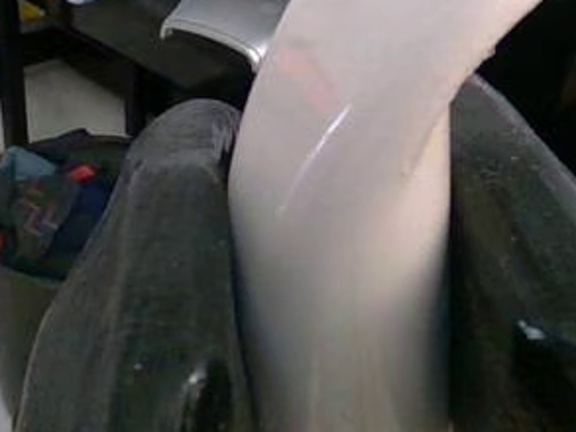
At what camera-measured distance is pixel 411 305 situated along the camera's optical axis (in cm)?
6.7

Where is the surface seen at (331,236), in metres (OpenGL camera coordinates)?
(0.003, -0.001, -0.064)

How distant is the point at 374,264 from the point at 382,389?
1.3cm

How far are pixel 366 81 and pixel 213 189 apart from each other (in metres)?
0.017

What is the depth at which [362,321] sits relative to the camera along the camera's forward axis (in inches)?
2.64

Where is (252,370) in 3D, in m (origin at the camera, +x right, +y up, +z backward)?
(-0.003, -0.013, -0.073)

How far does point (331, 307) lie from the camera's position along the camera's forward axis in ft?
0.219

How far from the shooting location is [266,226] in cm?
6.6

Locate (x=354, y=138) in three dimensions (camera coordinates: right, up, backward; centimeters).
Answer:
(0.5, 0.6, -6.0)

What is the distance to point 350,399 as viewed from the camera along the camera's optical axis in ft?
0.235

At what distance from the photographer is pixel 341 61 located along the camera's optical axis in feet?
0.201

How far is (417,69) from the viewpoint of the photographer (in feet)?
0.188

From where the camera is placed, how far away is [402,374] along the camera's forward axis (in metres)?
0.071

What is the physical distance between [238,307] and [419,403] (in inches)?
0.70

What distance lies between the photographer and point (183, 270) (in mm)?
62
